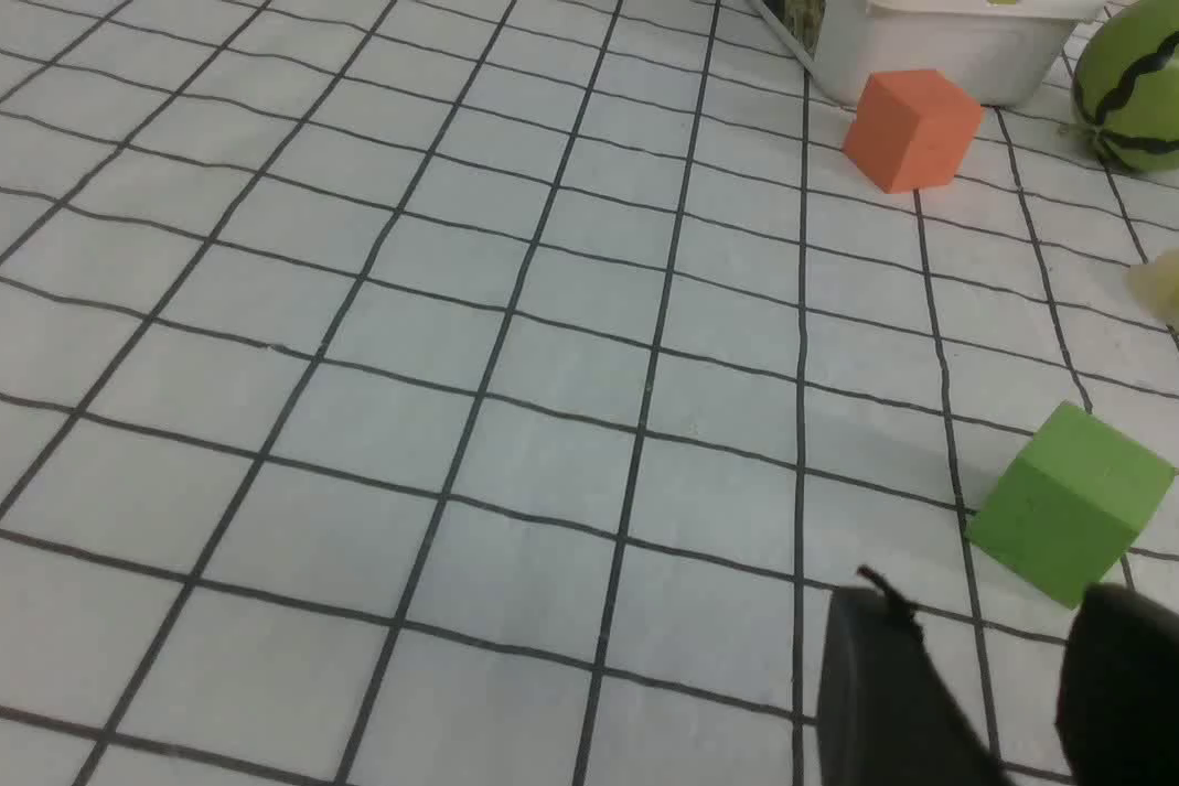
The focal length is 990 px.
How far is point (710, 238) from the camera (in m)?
0.371
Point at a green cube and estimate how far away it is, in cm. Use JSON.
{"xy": [1073, 502], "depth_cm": 25.6}
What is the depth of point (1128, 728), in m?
0.101
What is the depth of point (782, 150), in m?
0.429
